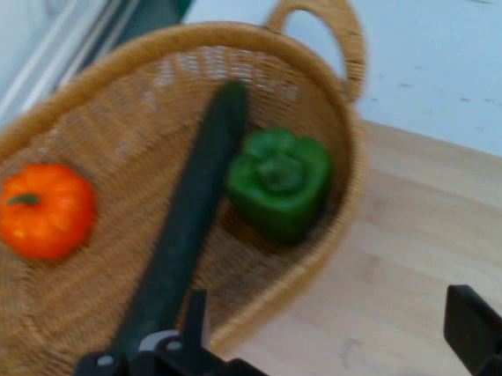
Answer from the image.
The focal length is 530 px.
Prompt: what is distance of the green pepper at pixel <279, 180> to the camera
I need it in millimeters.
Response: around 370 mm

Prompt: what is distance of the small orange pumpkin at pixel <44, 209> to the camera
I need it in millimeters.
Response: around 427 mm

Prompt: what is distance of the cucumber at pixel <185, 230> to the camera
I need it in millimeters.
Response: around 399 mm

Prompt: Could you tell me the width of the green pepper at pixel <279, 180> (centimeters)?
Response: around 7.5 cm

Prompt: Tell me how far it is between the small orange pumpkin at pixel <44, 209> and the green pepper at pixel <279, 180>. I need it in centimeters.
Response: around 19.2 cm

